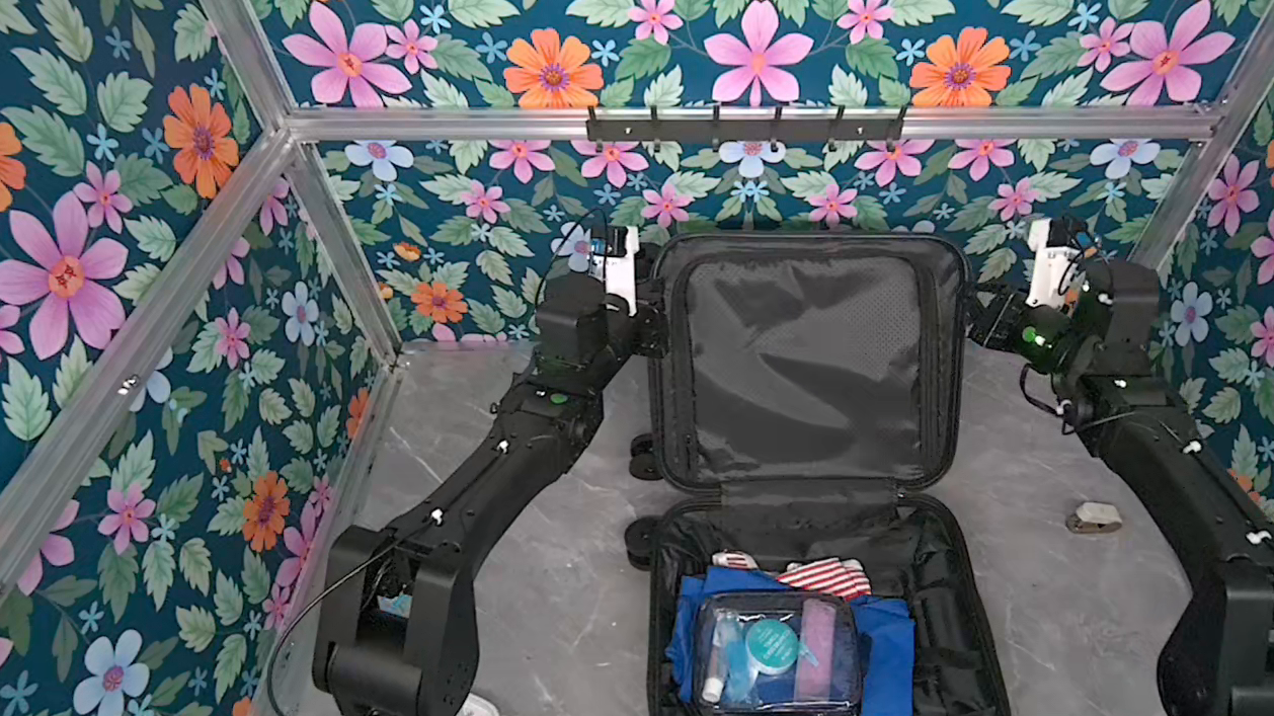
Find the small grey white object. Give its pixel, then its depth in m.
(1083, 519), 0.990 m
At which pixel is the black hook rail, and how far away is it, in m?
(652, 128), 0.931 m
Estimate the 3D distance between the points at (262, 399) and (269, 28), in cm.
44.0
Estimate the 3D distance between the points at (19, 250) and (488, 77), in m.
0.51
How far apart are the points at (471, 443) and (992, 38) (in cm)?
87.5
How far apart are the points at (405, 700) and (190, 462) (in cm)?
52.9
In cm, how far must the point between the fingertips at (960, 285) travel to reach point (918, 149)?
25.4
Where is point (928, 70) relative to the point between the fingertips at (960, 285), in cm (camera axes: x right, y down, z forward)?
-1.9, -27.4, 6.1
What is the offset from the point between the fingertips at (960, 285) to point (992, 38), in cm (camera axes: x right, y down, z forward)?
4.9, -29.7, 3.0
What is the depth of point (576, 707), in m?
0.86
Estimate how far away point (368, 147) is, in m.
0.98
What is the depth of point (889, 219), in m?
1.08
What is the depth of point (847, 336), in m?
0.90
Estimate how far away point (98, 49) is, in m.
0.69
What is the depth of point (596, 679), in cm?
89.3
